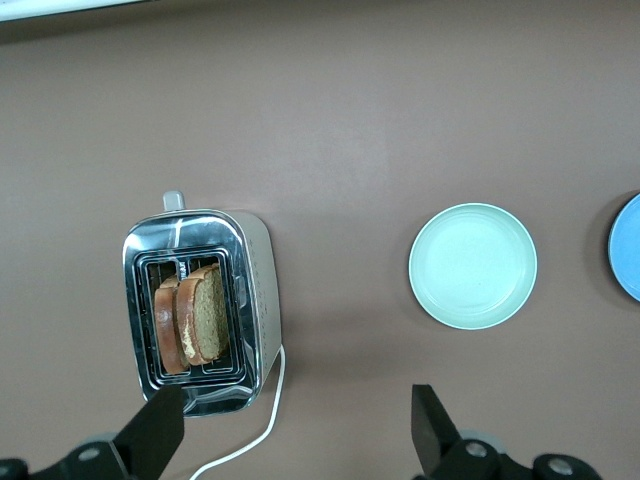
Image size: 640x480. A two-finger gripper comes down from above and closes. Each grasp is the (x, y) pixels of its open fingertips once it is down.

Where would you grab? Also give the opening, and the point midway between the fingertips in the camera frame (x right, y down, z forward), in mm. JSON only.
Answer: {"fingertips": [[445, 329], [455, 304]], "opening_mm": 44, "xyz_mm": [204, 117, 623]}

